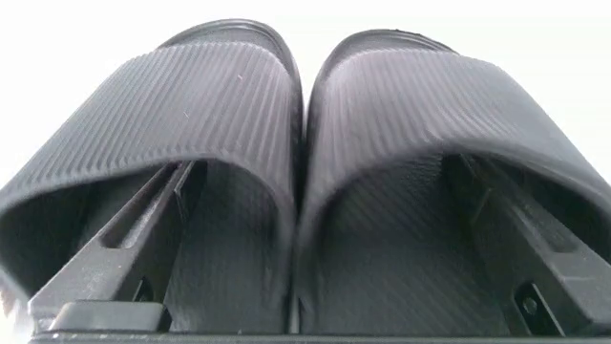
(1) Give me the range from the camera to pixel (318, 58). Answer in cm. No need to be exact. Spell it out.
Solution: Seventeen centimetres.
